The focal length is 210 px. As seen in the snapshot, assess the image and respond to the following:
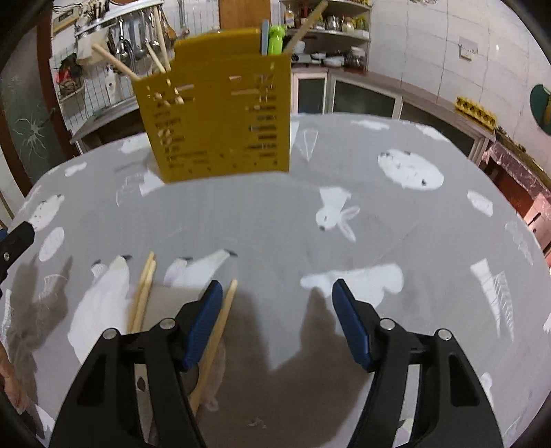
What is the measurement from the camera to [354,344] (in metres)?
0.075

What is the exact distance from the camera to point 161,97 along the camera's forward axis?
0.152 meters

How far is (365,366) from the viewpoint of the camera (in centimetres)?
6.2

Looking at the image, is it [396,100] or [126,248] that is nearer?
[126,248]

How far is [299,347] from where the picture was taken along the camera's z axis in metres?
0.113

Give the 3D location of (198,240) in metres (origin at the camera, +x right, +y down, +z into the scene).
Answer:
(-0.065, 0.012, 0.168)

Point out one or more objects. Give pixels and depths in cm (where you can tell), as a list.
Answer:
- yellow perforated utensil holder (216,120): 18.3 cm
- counter (396,93): 84.9 cm
- green-handled utensil (276,40)

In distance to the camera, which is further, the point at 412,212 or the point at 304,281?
the point at 412,212

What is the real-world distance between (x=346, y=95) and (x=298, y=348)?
146.7 centimetres

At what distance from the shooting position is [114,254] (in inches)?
6.20

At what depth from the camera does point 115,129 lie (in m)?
0.716

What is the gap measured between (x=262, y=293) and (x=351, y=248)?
0.077 m

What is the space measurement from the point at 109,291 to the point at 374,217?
0.803ft

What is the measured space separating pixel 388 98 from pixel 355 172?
3.599 feet

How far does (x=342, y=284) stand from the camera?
107 millimetres

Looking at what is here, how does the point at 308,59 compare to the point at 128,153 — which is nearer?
the point at 128,153

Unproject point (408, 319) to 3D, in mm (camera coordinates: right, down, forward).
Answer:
(93, 66, 117)

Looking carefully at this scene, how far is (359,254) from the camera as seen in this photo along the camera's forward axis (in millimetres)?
157
